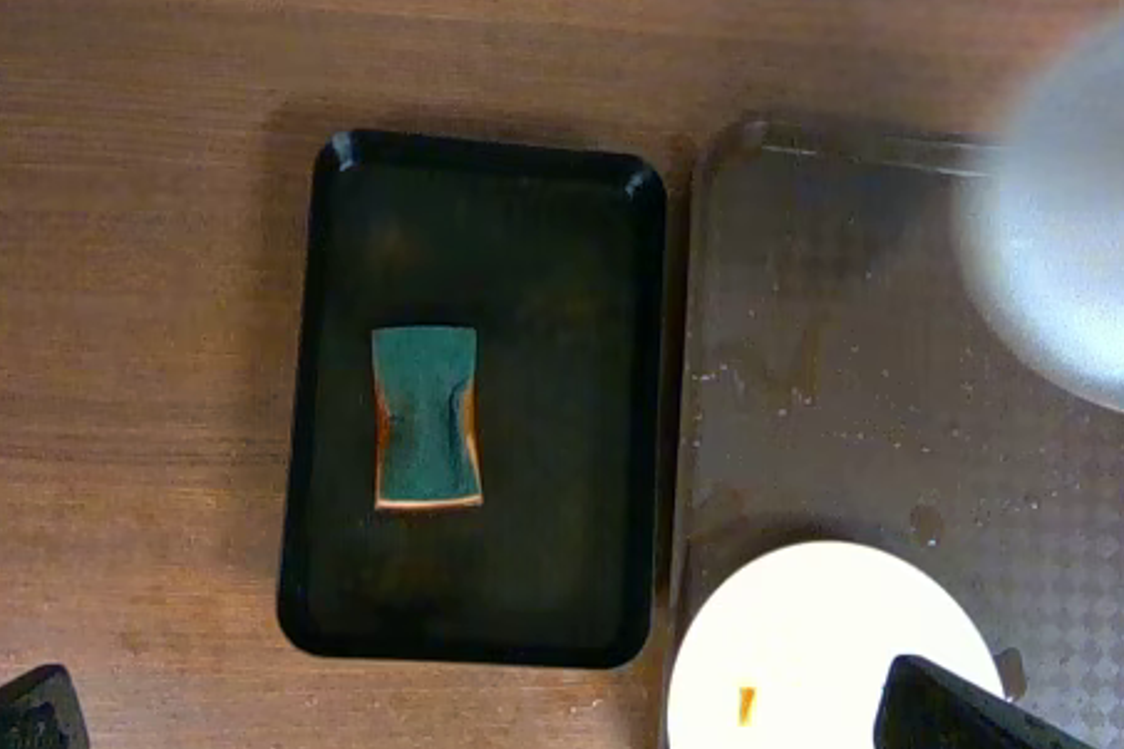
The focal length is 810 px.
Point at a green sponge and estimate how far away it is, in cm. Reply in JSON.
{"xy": [425, 477], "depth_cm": 41.7}
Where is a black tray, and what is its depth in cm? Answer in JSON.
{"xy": [497, 236], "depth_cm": 46.2}
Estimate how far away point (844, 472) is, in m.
0.47
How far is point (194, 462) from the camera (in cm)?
43.4
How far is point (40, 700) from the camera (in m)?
0.09
